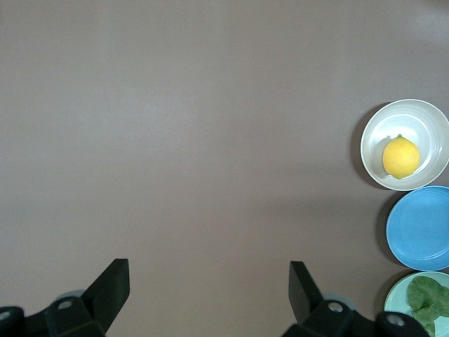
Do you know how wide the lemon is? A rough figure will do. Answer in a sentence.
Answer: From the image, the width of the lemon is estimated at 8cm.
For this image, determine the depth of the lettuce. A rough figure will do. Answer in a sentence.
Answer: The depth of the lettuce is 62cm.
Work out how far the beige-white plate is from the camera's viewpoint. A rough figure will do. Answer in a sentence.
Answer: Seen from the camera, the beige-white plate lies at a depth of 60cm.
